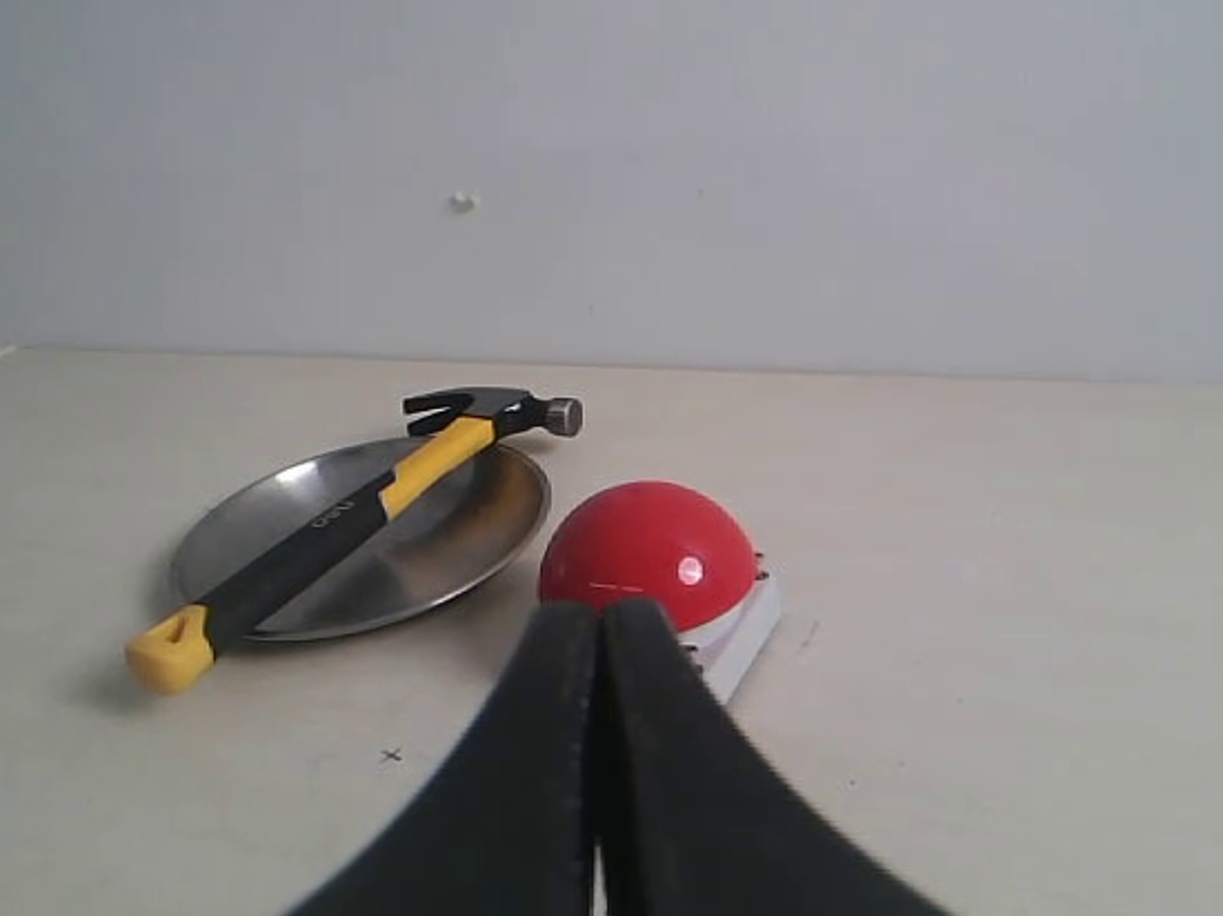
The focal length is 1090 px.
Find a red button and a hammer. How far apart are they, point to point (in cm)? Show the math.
Red button: at (645, 548), depth ≈ 43.9 cm
Hammer: at (323, 532), depth ≈ 55.0 cm
Gap in the image plane ≈ 15.6 cm
Depth gap = 55.0 - 43.9 = 11.1 cm
Total distance = sqrt(gap in the image plane^2 + depth gap^2) = sqrt(15.6^2 + 11.1^2) = 19.1 cm
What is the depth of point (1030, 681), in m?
0.436
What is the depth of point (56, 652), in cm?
56.1
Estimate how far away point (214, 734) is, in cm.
48.1
